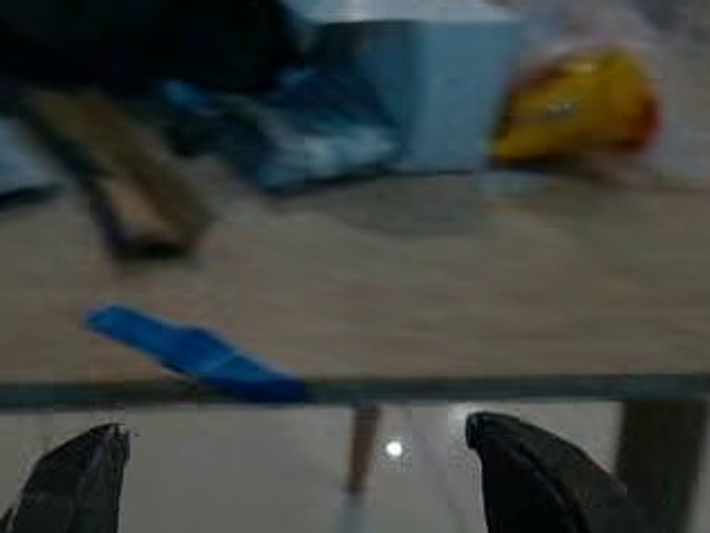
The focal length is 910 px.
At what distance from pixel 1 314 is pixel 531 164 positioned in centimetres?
28.1

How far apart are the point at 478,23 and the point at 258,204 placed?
114 mm

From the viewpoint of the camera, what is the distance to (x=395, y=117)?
398 mm

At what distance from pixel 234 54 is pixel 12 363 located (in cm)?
21.7

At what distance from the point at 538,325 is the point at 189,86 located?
19.9 cm

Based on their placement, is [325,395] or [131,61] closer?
[325,395]

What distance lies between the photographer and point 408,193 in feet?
1.36

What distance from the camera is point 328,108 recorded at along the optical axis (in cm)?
41.4

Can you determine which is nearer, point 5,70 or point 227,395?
point 227,395

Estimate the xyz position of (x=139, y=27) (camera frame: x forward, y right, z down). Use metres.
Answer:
(0.420, -0.099, -0.110)

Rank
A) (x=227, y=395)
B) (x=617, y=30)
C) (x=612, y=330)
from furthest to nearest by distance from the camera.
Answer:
(x=617, y=30)
(x=612, y=330)
(x=227, y=395)

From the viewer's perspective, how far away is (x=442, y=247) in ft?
1.25

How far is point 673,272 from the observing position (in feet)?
1.33

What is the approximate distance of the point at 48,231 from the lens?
324 millimetres

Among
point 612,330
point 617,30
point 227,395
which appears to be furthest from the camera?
point 617,30

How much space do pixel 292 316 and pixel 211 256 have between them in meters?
0.04

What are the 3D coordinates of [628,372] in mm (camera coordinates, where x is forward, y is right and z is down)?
(330, 93, 37)

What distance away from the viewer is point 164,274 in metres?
0.32

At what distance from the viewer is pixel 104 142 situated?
0.38m

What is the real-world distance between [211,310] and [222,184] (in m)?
0.10

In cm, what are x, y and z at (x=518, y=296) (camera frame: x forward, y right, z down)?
(36.1, 6.1, 1.2)

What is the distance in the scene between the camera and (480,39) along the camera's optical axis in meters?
0.39
